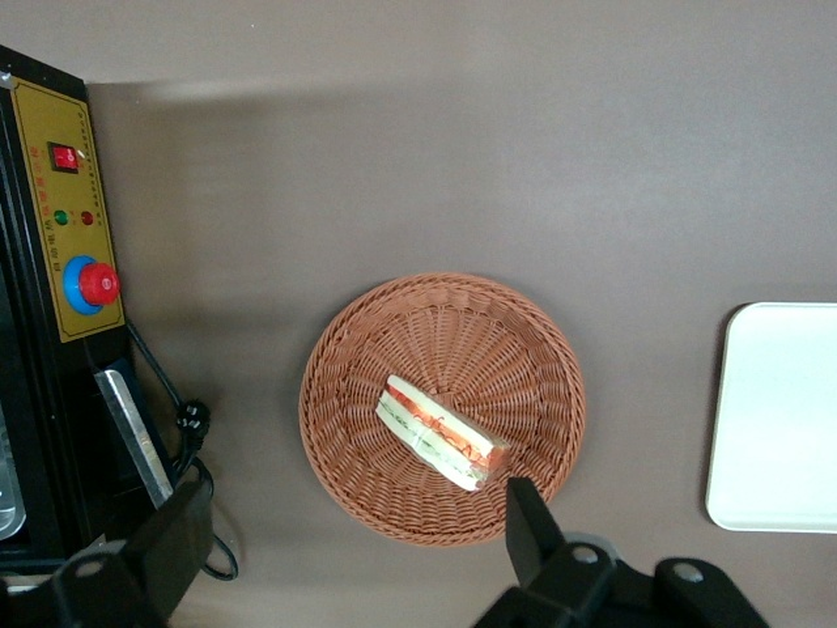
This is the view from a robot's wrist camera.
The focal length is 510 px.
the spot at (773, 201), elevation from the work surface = 0.000 m
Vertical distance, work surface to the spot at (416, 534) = 0.058 m
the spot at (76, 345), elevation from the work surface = 0.094 m
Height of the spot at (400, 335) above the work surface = 0.015 m
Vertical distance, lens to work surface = 0.549 m
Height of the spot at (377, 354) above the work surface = 0.016 m
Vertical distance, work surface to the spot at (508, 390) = 0.015 m
